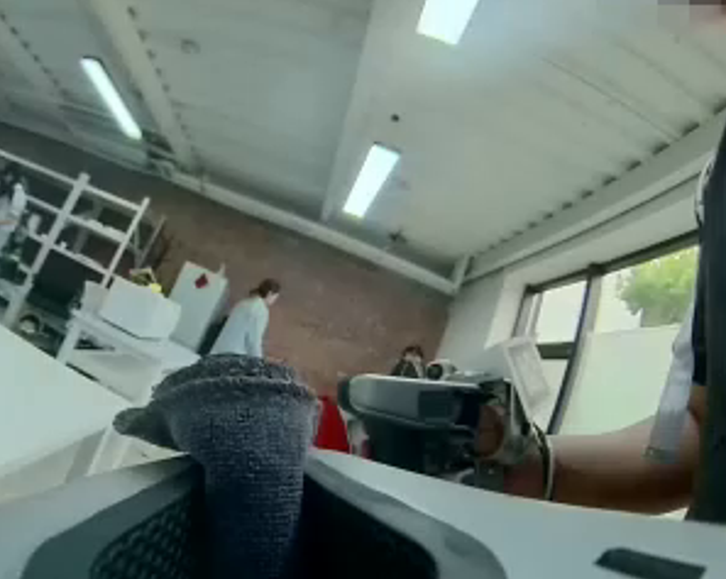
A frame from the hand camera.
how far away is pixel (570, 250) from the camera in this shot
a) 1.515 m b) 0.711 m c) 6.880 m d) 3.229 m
d)
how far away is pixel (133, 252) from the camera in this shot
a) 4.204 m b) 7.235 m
a)
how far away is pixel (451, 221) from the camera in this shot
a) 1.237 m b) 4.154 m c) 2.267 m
b)
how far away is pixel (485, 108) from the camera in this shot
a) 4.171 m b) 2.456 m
b)
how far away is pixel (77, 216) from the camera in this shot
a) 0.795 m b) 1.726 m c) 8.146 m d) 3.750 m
d)
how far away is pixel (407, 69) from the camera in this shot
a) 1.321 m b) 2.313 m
b)
